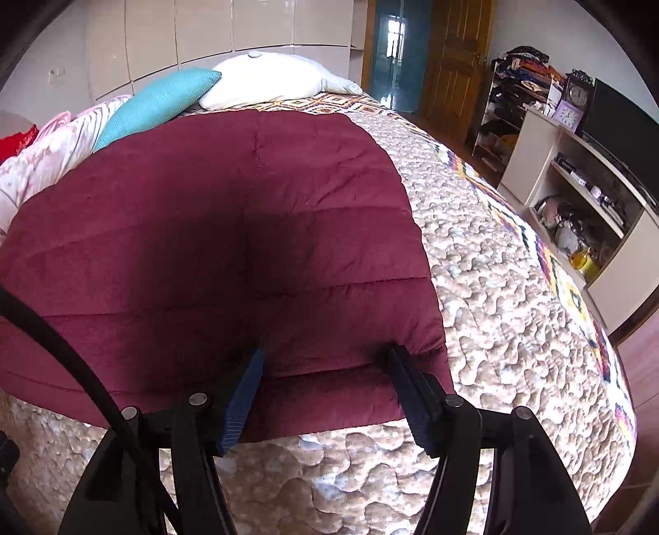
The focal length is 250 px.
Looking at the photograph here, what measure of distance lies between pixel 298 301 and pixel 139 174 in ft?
0.567

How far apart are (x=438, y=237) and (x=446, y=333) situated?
104mm

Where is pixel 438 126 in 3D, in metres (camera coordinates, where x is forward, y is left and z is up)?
(2.189, -1.235, 1.726)

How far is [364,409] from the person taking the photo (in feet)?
0.361

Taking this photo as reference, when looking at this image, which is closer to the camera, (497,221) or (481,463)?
(481,463)

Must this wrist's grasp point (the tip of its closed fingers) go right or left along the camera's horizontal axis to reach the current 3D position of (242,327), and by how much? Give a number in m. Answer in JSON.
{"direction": "left", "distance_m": 0.041}

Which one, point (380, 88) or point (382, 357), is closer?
point (382, 357)

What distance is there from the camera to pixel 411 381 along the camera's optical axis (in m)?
0.086

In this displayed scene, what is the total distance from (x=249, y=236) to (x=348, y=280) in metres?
0.061

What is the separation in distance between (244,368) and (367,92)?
3066 millimetres

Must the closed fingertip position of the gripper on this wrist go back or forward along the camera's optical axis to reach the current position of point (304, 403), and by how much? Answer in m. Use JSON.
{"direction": "back", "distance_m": 0.021}

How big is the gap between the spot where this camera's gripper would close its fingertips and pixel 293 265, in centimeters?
4.9

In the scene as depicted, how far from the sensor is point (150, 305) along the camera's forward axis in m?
0.111

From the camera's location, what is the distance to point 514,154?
106.8 cm

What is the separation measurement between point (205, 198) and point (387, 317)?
5.24 inches

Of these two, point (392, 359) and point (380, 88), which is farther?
point (380, 88)

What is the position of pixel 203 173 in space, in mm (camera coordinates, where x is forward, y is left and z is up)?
(157, 89, 81)

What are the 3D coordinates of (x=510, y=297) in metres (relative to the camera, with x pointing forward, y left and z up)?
(0.186, -0.169, -0.012)

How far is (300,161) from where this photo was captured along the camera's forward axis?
6.94 inches

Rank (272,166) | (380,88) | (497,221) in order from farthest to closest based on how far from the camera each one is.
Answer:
1. (380,88)
2. (497,221)
3. (272,166)

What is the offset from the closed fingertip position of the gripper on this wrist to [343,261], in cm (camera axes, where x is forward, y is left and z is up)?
(0.4, -0.8, 4.8)

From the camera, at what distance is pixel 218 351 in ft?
0.362

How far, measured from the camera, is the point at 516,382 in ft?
0.453

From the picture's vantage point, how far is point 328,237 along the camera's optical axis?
140 mm

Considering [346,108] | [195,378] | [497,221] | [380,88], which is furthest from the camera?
[380,88]

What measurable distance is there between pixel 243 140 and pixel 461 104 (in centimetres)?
261.6

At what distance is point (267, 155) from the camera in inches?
6.95
